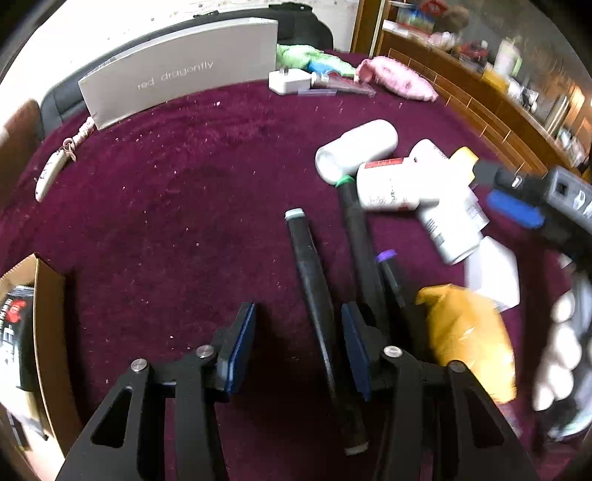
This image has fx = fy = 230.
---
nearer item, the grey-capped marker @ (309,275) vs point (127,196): grey-capped marker @ (309,275)
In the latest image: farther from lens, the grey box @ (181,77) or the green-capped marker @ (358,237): grey box
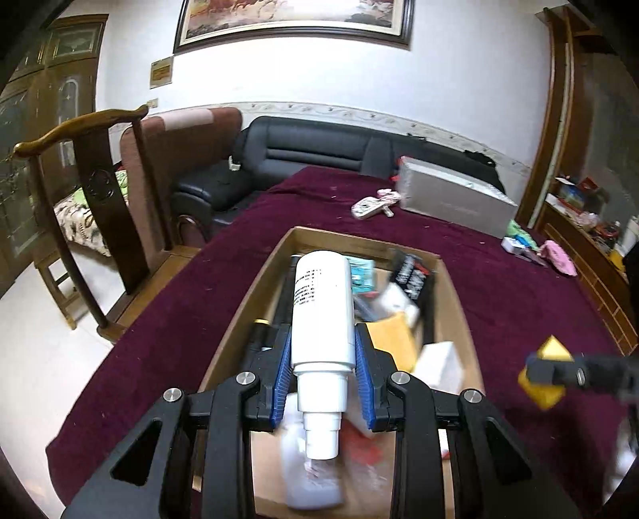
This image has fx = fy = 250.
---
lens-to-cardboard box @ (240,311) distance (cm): 19
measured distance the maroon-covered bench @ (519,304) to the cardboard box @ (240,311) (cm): 41
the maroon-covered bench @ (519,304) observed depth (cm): 30
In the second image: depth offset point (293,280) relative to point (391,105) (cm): -108
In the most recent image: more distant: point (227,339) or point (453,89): point (453,89)
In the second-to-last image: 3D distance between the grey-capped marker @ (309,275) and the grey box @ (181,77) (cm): 31
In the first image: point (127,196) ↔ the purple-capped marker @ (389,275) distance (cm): 21
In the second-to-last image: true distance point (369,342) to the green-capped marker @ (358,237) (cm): 7
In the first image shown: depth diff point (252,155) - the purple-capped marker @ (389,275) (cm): 6
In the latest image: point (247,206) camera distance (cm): 123
